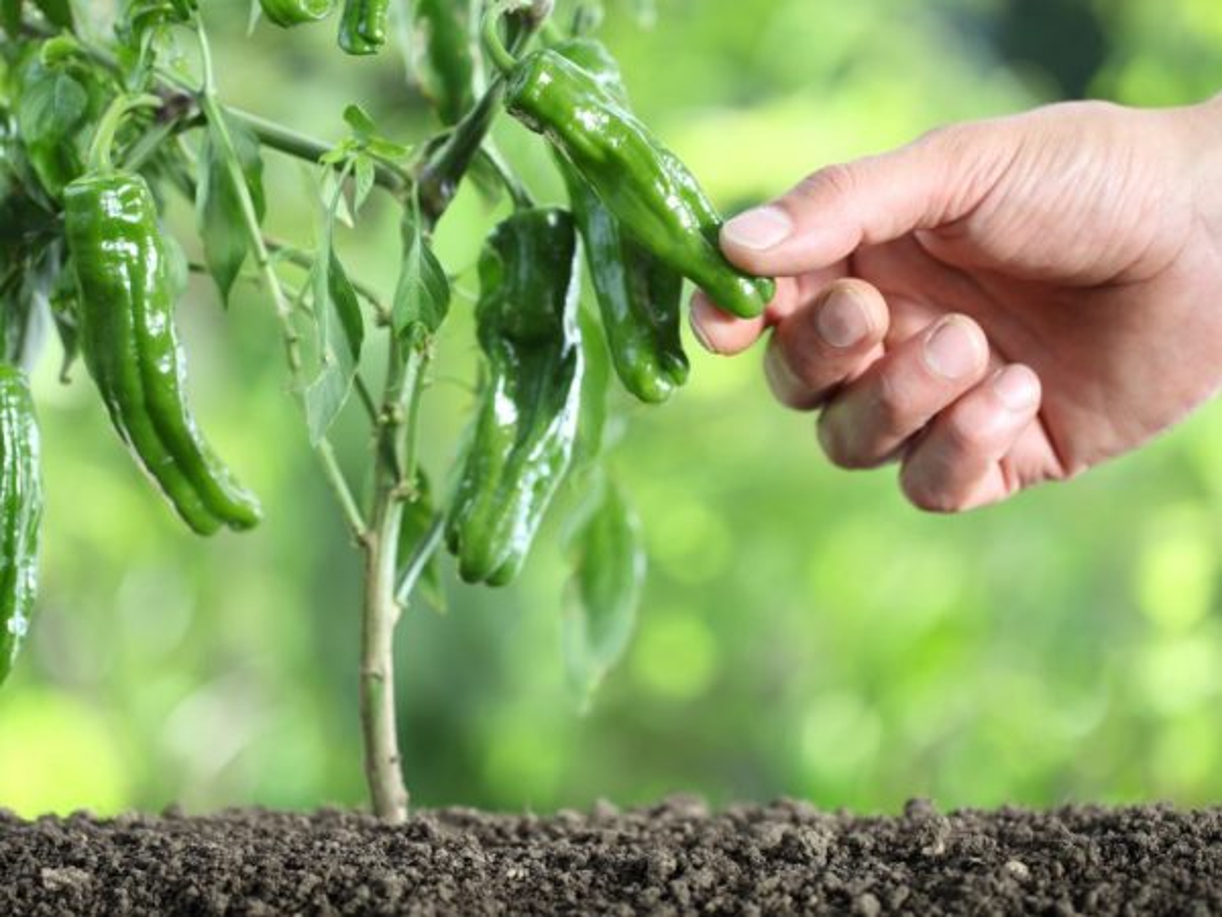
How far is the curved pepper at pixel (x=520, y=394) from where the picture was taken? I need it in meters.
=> 0.681 m
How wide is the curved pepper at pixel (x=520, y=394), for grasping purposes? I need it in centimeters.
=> 2.3 cm
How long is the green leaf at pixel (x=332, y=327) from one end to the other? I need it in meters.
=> 0.060 m
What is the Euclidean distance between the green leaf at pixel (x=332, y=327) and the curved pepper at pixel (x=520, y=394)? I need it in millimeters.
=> 72 mm
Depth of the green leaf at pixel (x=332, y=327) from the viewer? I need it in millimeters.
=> 623 mm
